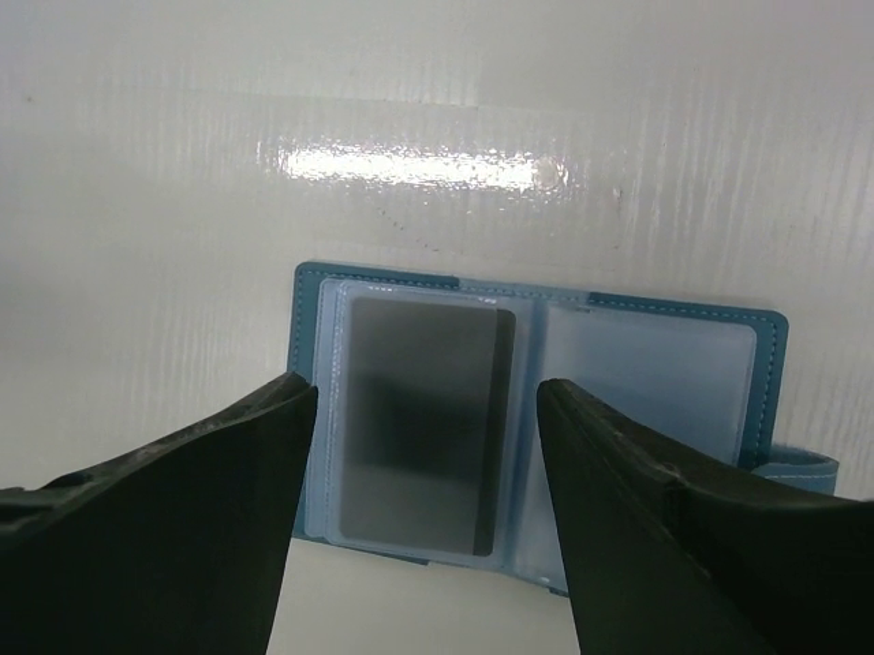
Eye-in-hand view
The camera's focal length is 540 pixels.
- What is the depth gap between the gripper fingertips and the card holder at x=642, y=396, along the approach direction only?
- 0.012 m
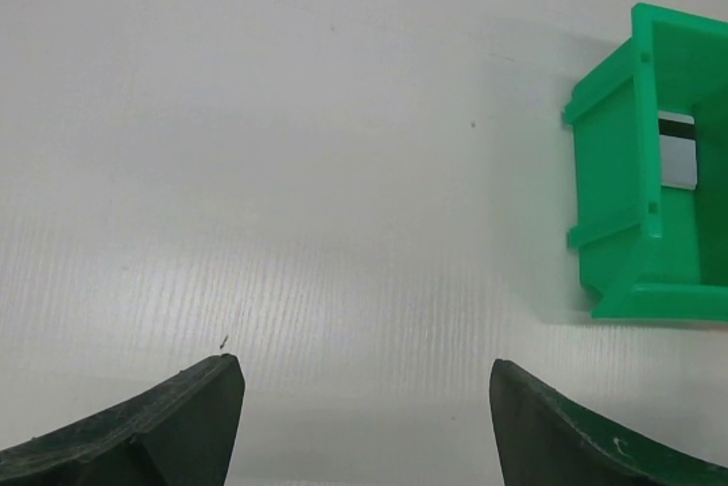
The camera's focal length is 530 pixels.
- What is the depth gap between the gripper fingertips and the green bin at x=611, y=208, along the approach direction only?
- 0.166 m
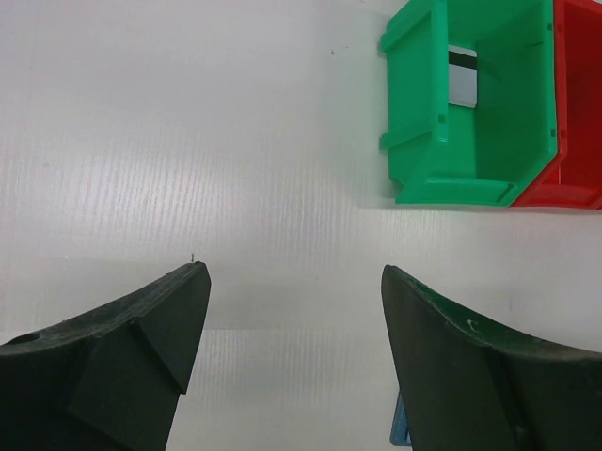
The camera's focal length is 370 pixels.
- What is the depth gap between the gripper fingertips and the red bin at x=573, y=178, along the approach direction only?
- 0.208 m
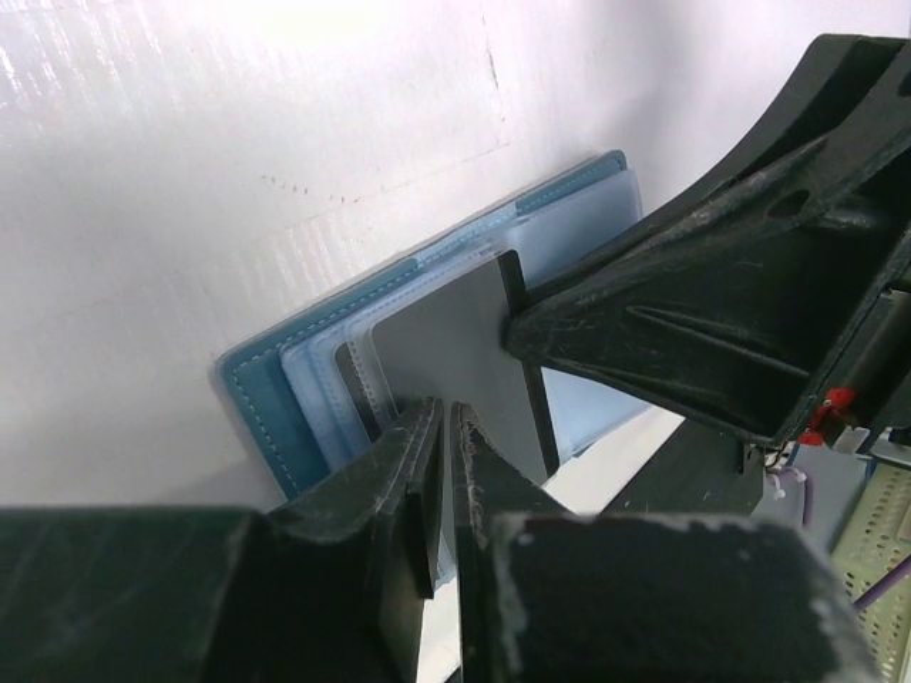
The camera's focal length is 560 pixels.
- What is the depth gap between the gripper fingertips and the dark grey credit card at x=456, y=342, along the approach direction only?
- 0.021 m
